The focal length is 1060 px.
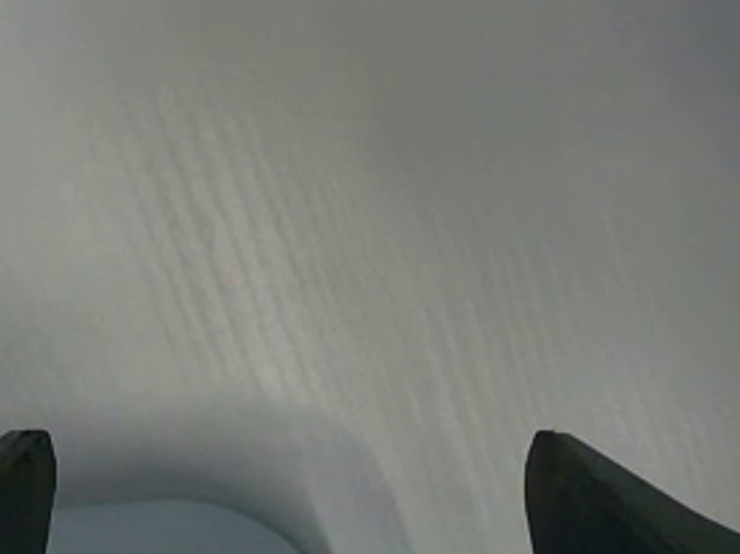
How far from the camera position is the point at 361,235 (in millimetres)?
219

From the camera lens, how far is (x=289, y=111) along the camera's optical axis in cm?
21.3

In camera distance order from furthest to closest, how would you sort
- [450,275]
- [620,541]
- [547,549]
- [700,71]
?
1. [450,275]
2. [700,71]
3. [547,549]
4. [620,541]

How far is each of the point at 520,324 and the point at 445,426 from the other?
0.029 meters

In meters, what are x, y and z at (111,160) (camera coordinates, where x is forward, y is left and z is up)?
(0.223, 0.055, 0.025)

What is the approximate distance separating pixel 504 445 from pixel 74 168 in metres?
0.111

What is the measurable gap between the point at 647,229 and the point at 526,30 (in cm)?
4.5

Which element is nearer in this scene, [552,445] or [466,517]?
[552,445]

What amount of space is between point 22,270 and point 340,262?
0.244 ft

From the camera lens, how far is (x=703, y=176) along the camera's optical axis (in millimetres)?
203

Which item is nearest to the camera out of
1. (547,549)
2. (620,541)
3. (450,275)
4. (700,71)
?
(620,541)

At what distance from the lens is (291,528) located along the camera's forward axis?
245 millimetres

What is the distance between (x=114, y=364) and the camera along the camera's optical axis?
24.0 centimetres

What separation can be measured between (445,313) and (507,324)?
1.3cm

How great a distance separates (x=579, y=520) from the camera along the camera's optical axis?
12.5cm

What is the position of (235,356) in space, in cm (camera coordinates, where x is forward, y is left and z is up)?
(23.4, 3.0, -1.8)

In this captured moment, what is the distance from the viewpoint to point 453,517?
23.6cm

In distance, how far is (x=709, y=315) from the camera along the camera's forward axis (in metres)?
0.211

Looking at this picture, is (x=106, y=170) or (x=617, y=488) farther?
(x=106, y=170)

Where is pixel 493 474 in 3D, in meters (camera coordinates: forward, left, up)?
(0.231, -0.027, -0.043)

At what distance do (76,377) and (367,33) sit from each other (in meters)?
0.105

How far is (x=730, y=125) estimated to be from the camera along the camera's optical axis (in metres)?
0.199
